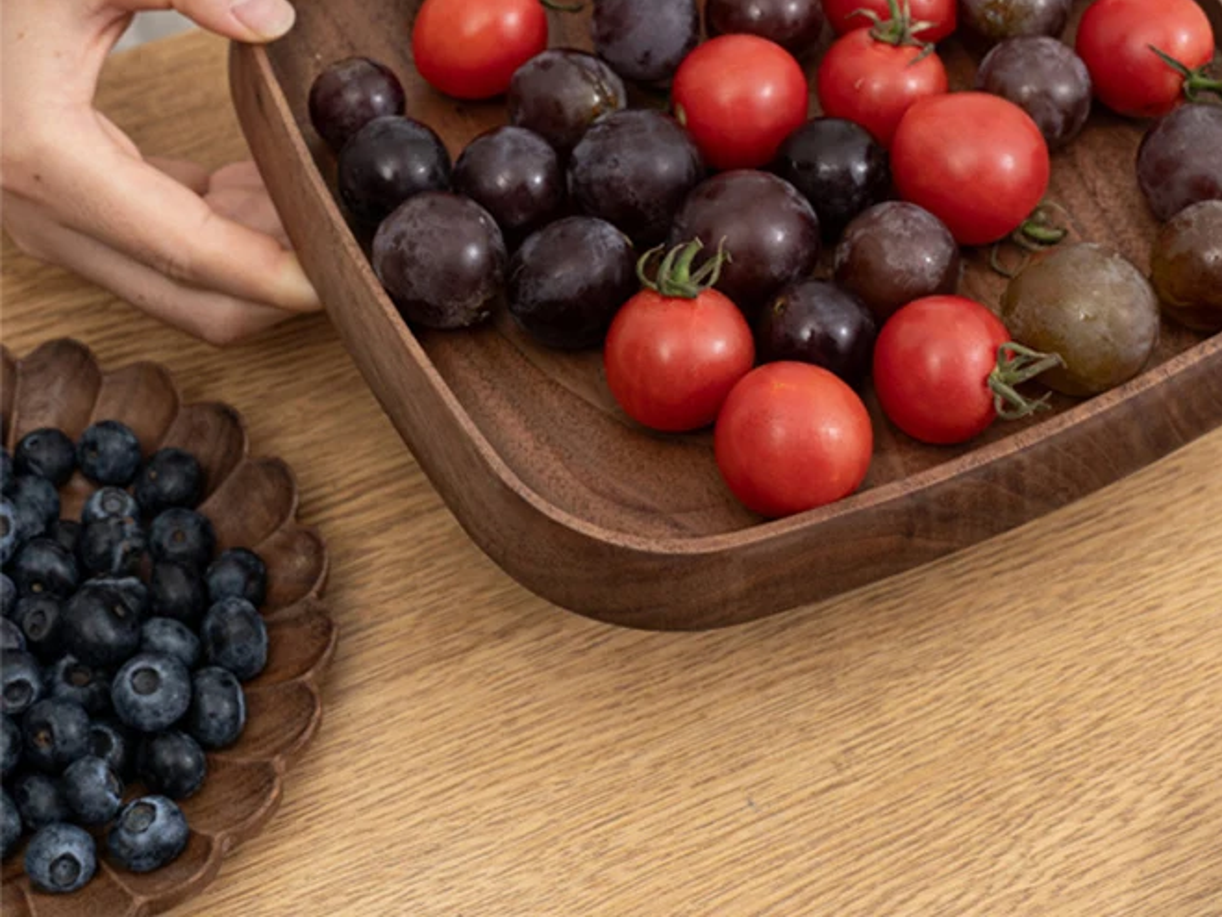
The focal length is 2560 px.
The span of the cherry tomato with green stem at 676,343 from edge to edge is 3cm.
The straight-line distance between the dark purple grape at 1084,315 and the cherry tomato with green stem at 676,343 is 9cm.
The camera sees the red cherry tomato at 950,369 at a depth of 56cm.
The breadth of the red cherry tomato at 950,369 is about 3cm.
